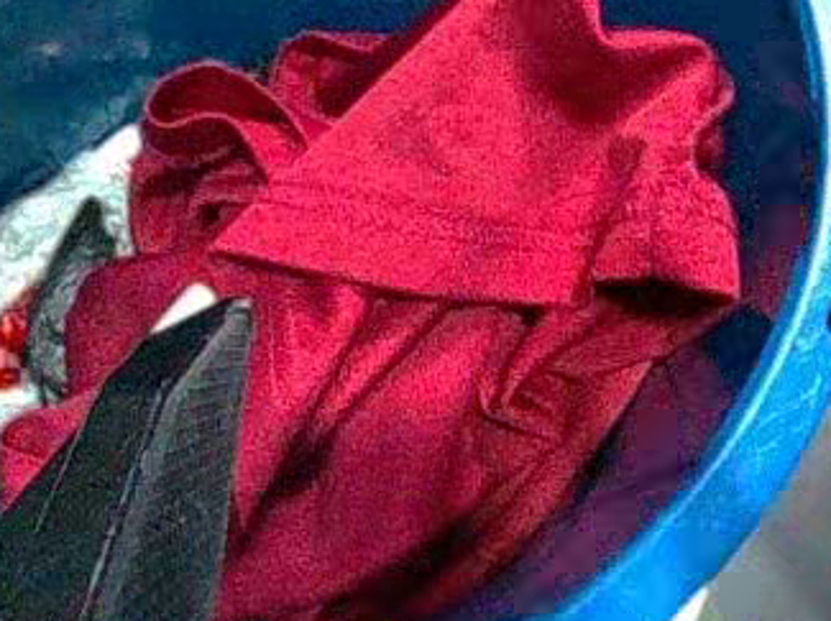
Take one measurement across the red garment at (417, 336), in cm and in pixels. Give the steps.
Real size ≈ 15.5 cm
Endpoints: (157, 86), (576, 488)
Size in the image = √((576 − 157)² + (488 − 86)²) = 581 px
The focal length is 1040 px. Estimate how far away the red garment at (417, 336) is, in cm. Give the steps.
Depth = focal length × real size ÷ size in the image = 1040 × 15.5 ÷ 581 = 27.7 cm
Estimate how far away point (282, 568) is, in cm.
25.6
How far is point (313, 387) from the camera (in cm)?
24.3
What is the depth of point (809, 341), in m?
0.192
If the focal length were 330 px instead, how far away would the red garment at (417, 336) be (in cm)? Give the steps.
Depth = focal length × real size ÷ size in the image = 330 × 15.5 ÷ 581 = 8.8 cm
